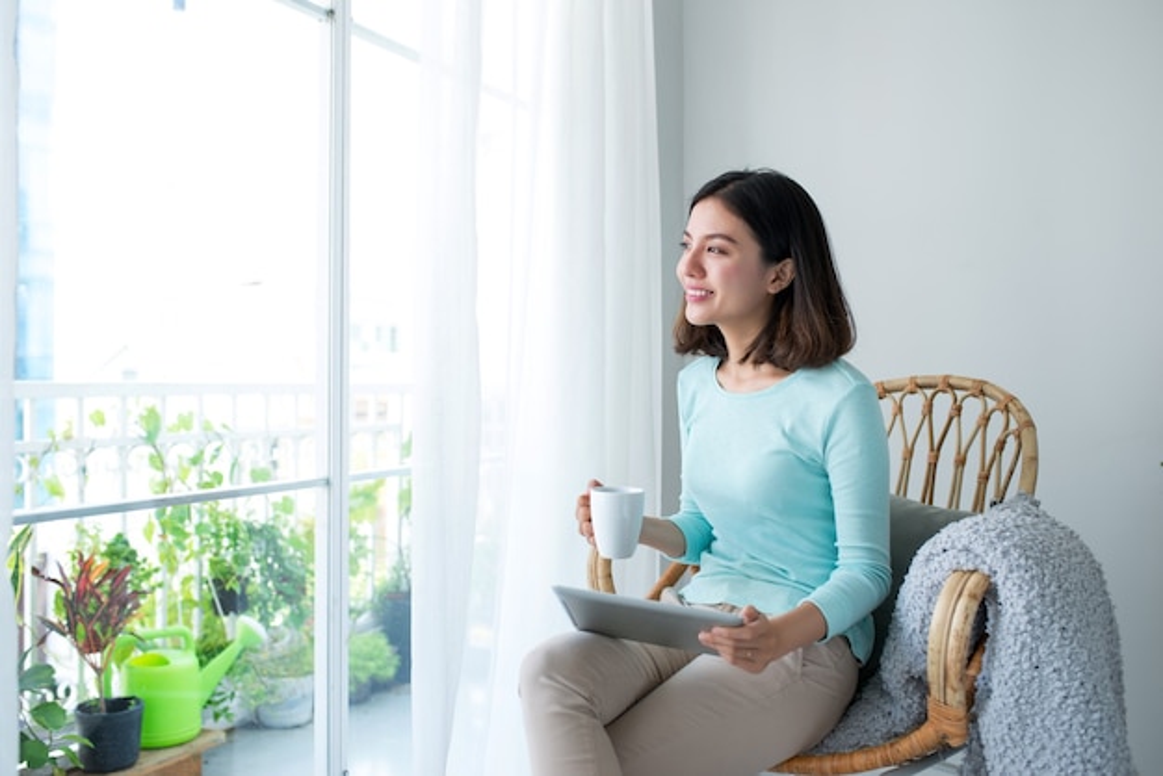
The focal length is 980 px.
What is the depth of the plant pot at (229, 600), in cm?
178.9
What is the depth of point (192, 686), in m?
1.651
